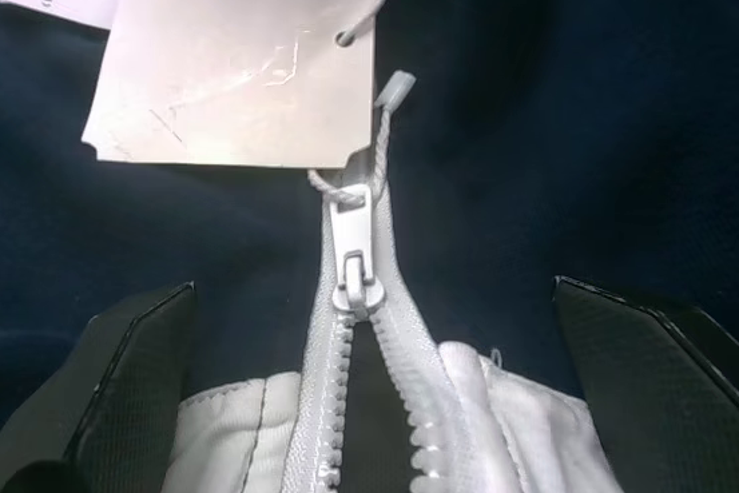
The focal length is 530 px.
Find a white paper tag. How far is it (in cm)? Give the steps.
Pixel: (227, 71)
Endpoints: (108, 48), (372, 54)
Size in pixels = √((372 − 108)² + (54 − 48)²) = 264 px
Real size ≈ 6.7 cm
Distance = focal length × real size ÷ size in pixels = 530 × 6.7 ÷ 264 = 13.5 cm
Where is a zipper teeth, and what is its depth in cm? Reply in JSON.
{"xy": [417, 393], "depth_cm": 9.0}
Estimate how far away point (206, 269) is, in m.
0.11
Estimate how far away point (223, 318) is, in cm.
10.8
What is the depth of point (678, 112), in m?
0.10
